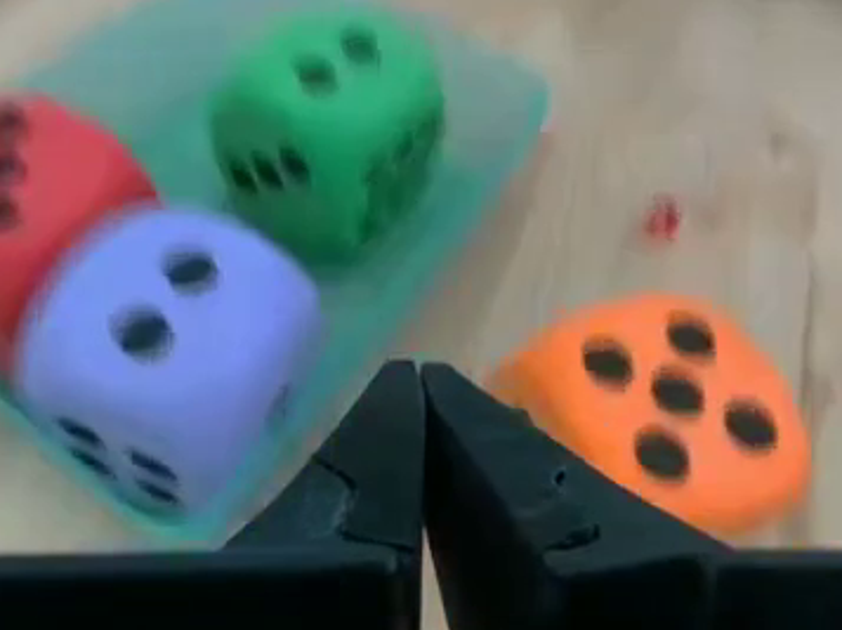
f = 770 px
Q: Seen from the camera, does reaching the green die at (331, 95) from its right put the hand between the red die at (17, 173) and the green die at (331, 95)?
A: no
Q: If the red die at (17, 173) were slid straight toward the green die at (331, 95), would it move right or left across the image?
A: right
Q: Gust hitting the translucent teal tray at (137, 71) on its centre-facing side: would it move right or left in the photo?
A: left
